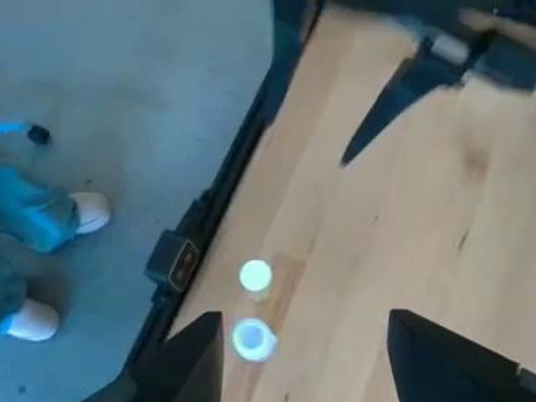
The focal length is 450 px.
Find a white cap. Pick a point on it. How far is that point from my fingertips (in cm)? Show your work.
Where the fingertips would meet: pixel (306, 327), depth ~ 10.9 cm
White cap: pixel (253, 337), depth ~ 37.8 cm
Forward = object depth - fingertip depth = 37.8 - 10.9 = 26.9 cm
Right of the fingertips ~ -1.7 cm
Down from the fingertips ~ 5.4 cm
Total distance = sqrt(forward**2 + right**2 + down**2) = sqrt(26.9**2 + (-1.7)**2 + 5.4**2) = 27.5 cm
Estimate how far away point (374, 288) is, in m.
0.45
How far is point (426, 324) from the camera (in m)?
0.09
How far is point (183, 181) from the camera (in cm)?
140.8
